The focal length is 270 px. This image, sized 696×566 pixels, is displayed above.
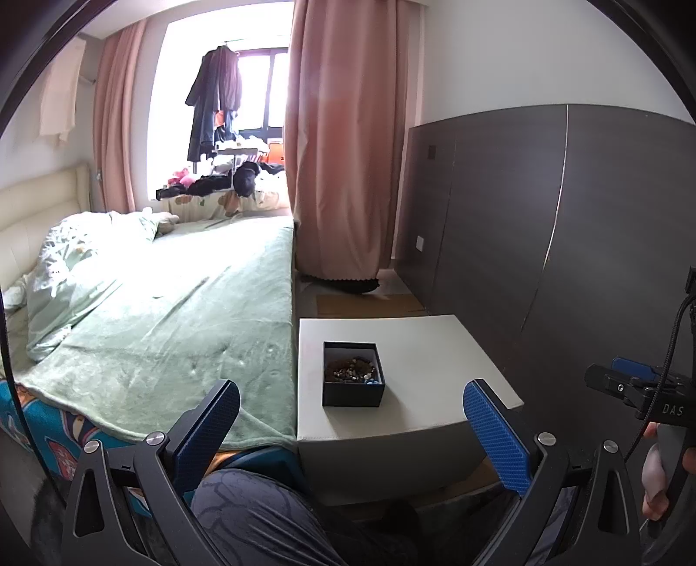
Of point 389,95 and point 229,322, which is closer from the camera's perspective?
point 229,322

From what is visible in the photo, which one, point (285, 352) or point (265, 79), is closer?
point (285, 352)

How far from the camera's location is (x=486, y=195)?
1.002m

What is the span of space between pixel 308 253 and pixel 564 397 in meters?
1.640

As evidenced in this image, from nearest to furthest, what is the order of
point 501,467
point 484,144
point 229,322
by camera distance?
point 501,467, point 229,322, point 484,144

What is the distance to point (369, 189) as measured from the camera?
1.633 metres

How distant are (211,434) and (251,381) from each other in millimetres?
426

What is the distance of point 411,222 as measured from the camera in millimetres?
1830

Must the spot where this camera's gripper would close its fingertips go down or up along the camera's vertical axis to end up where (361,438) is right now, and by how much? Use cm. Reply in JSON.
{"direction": "down", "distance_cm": 18.0}

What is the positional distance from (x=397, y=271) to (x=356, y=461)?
184.2cm

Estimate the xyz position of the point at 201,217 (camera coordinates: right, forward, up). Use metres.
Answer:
(-1.137, 1.748, 0.655)

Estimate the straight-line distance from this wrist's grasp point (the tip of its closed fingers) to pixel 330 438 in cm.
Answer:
30.8

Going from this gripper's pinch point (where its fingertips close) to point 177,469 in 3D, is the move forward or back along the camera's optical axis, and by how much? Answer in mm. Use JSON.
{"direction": "back", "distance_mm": 71}

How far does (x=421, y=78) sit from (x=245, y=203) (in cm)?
165.8

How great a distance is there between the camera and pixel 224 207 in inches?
69.13

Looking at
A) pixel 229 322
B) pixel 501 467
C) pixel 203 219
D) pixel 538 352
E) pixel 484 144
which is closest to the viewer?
pixel 501 467

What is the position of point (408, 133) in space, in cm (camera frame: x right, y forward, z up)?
(44.8, 172.9, 129.5)

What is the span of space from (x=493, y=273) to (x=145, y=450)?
1174 millimetres

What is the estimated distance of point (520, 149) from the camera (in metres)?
0.738

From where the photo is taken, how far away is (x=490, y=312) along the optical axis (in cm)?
103.3

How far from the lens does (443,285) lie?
4.718 ft

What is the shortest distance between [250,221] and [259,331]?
4.189 feet

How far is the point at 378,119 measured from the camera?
57.72 inches

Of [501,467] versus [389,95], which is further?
[389,95]

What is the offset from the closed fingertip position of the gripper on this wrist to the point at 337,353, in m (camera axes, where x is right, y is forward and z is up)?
(-0.025, 0.395, -0.066)

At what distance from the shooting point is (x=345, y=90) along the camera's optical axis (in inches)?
52.56

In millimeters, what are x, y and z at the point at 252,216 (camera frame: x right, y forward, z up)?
(-715, 1788, 629)
